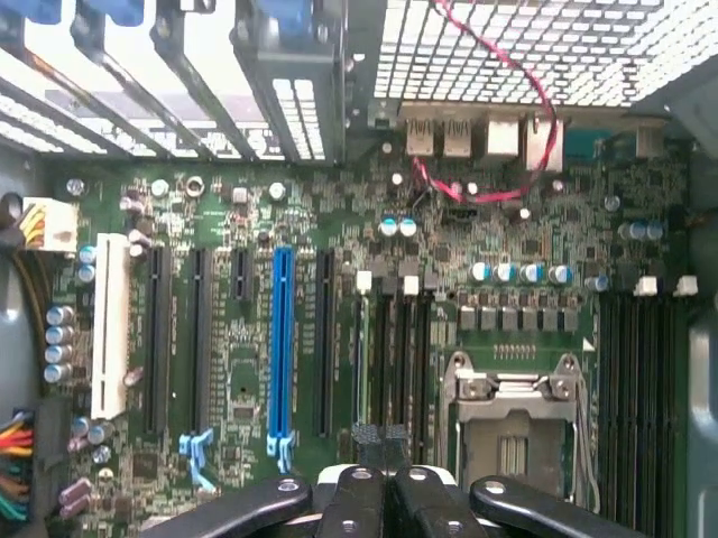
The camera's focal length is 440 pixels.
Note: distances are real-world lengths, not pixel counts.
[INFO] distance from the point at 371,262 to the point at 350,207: 1.2 inches
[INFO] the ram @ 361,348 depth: 8.4 inches
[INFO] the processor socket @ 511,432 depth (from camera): 8.7 inches
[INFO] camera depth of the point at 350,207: 8.8 inches
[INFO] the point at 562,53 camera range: 5.8 inches
